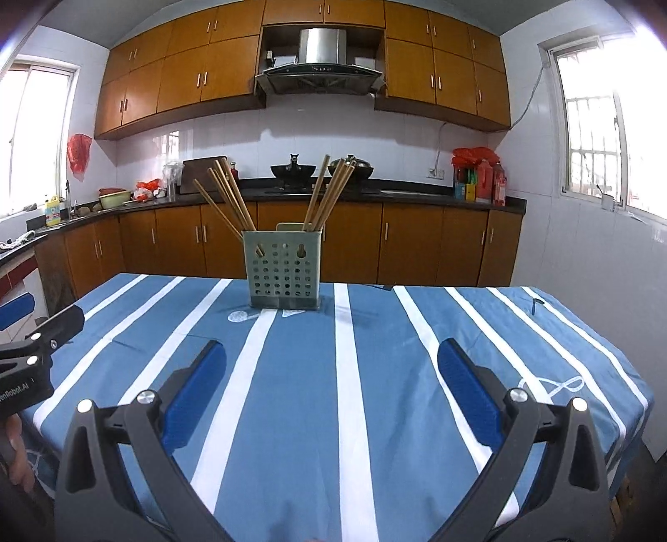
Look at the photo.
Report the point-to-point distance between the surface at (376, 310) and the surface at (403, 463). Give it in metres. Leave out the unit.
0.31
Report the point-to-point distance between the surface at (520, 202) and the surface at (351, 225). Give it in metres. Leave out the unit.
1.40
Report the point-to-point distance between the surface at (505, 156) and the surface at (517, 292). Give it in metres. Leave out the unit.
1.84
